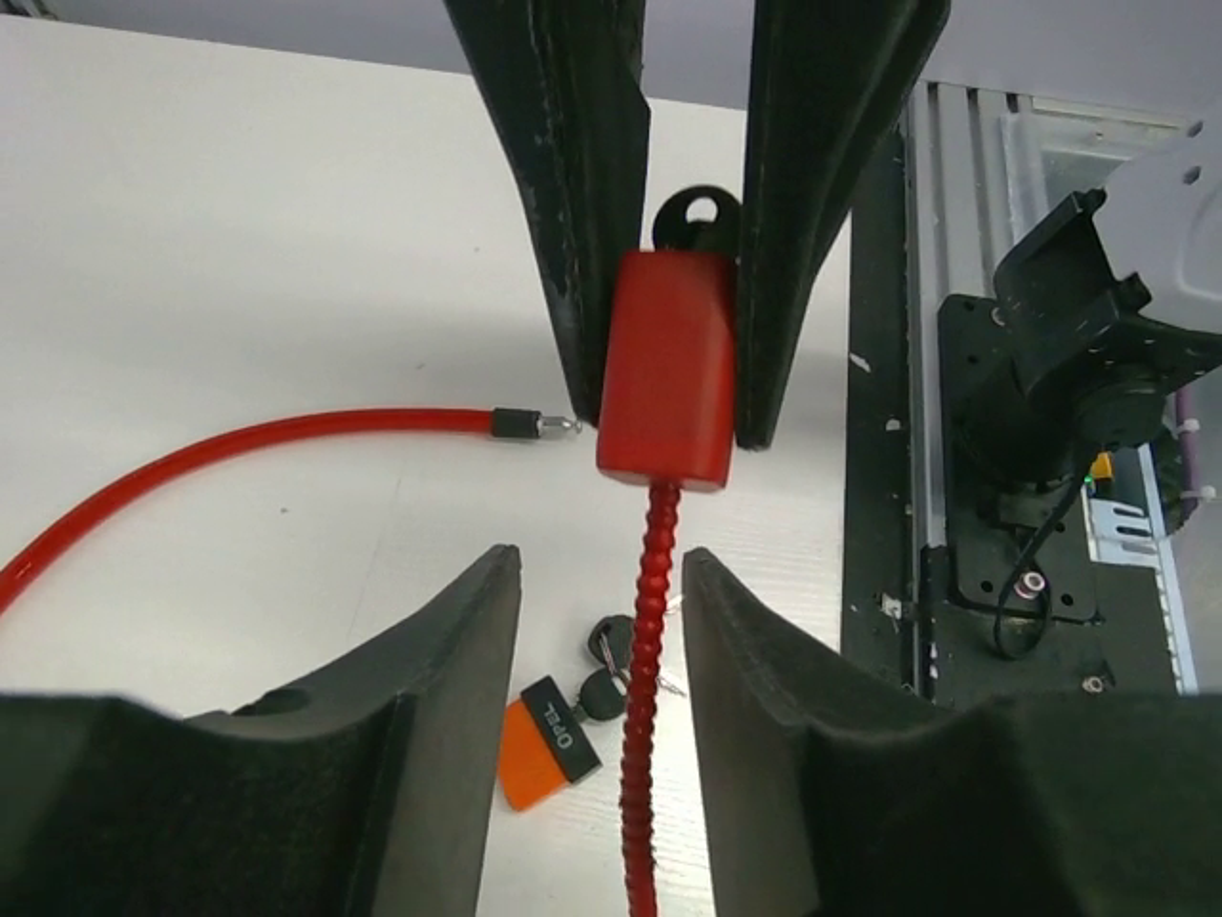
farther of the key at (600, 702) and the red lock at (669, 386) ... key
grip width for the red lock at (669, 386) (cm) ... 1.7
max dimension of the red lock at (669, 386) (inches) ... 1.2
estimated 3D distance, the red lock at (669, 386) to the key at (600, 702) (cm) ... 26.4
